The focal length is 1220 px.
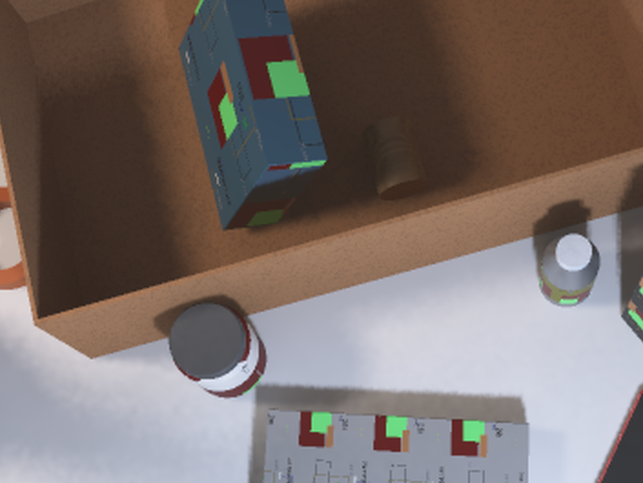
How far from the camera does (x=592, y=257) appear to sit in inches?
43.87

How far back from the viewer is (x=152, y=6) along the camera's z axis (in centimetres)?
134.3

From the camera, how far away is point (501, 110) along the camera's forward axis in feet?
4.131

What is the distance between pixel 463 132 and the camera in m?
1.258

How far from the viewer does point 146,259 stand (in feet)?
4.146
